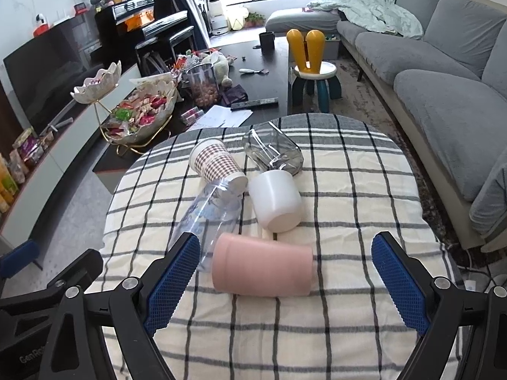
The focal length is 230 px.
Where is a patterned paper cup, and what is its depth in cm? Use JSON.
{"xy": [211, 161], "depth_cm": 35.3}
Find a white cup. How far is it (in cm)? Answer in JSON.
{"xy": [274, 195], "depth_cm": 30.0}
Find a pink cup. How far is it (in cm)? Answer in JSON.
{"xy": [251, 266], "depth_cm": 22.8}
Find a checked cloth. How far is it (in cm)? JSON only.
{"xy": [339, 343], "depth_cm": 20.9}
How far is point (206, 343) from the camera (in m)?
0.216
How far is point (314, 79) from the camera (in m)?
1.283
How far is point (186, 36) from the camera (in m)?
2.396
